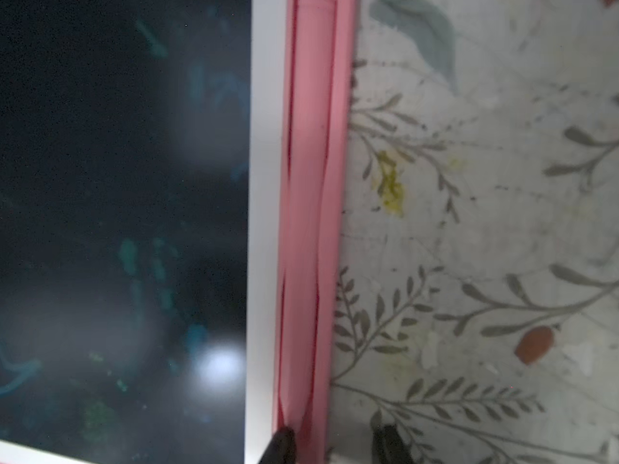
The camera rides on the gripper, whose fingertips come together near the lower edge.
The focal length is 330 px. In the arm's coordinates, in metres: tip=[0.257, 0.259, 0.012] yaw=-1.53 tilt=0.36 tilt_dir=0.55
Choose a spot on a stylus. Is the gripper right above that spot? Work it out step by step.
Stylus: at (307, 225)
Where the gripper would land: (344, 437)
Gap right in the picture: about -0.010 m
Gap up in the picture: about 0.059 m
Picture right, in the arm's axes = (cos(yaw), sin(yaw)) = (cos(-1.53), sin(-1.53)) = (0.041, -0.999)
Picture up, in the arm's axes = (-sin(yaw), cos(yaw)) = (0.999, 0.041)
Move = gap right * picture right + gap up * picture up = -0.010 * (0.041, -0.999) + 0.059 * (0.999, 0.041) = (0.059, 0.012) m
Target = tip + move = (0.257, 0.259) + (0.059, 0.012) = (0.316, 0.271) m
Length of the move = sqrt(0.059^2 + 0.012^2) = 0.060 m
Lined up (within 0.02 m)? 0.060 >= 0.02, so no
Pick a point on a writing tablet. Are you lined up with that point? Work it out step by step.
Writing tablet: at (66, 174)
Where the gripper would land: (344, 437)
Gap right in the picture: about -0.079 m
Gap up in the picture: about 0.072 m
Picture right, in the arm's axes = (cos(yaw), sin(yaw)) = (cos(-1.53), sin(-1.53)) = (0.041, -0.999)
Picture up, in the arm's axes = (-sin(yaw), cos(yaw)) = (0.999, 0.041)
Move = gap right * picture right + gap up * picture up = -0.079 * (0.041, -0.999) + 0.072 * (0.999, 0.041) = (0.069, 0.082) m
Target = tip + move = (0.257, 0.259) + (0.069, 0.082) = (0.326, 0.341) m
Length of the move = sqrt(0.069^2 + 0.082^2) = 0.107 m
Lined up (within 0.02 m)? 0.107 >= 0.02, so no
